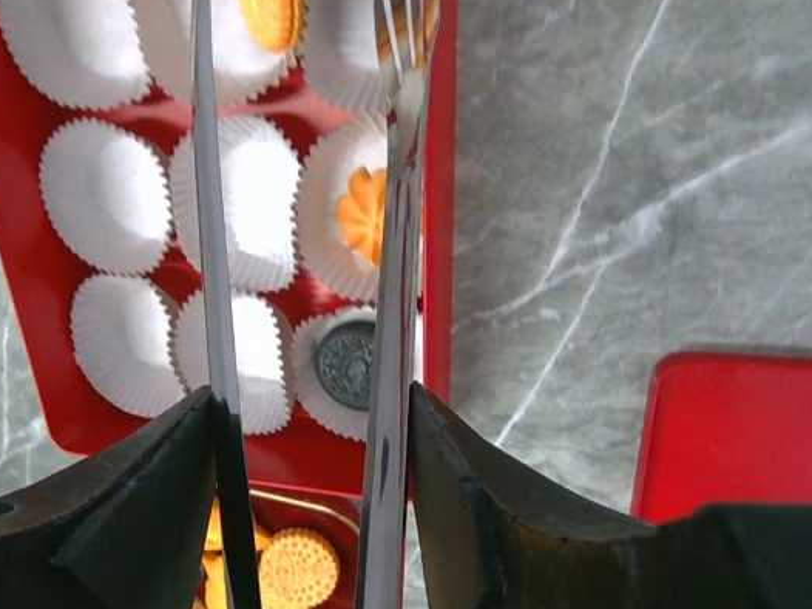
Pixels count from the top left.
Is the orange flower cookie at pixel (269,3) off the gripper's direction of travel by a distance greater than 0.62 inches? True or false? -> True
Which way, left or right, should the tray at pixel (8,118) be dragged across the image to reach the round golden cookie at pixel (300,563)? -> Right
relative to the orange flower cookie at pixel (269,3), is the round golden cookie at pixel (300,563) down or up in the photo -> Down
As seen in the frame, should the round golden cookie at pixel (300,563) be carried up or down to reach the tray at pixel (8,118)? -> Up
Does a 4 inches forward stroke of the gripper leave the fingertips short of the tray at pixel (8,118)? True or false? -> True
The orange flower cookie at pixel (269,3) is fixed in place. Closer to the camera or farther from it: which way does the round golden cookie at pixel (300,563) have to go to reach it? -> Closer
